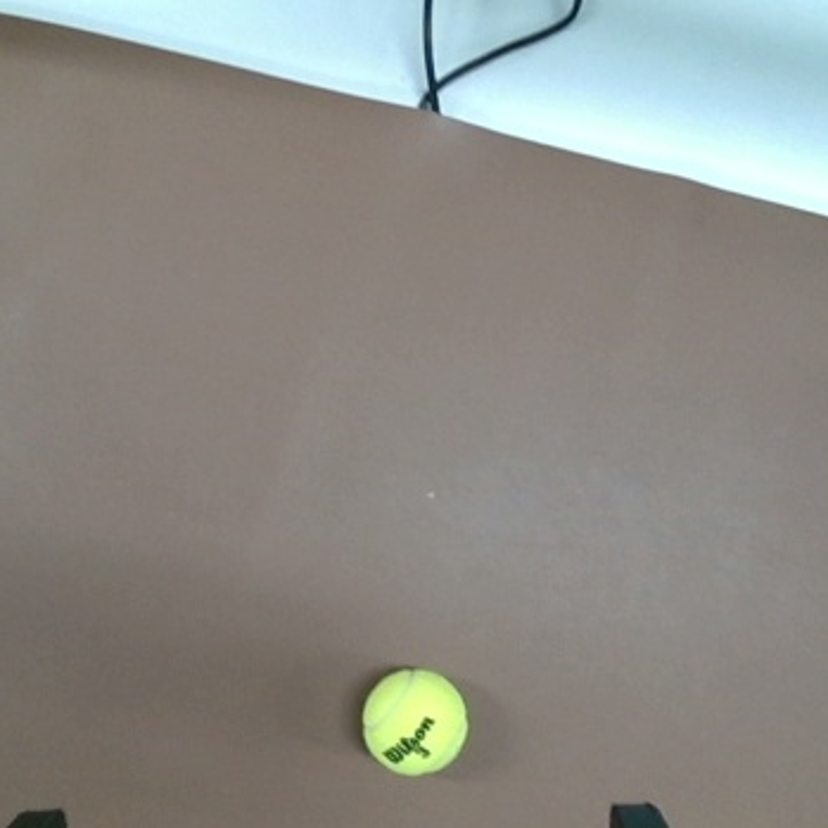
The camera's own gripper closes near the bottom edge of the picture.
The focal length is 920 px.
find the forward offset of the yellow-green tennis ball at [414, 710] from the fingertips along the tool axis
41.9 cm
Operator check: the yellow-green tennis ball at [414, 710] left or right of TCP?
right
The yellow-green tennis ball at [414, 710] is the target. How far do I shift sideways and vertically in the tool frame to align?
right 2.3 cm, then down 13.3 cm
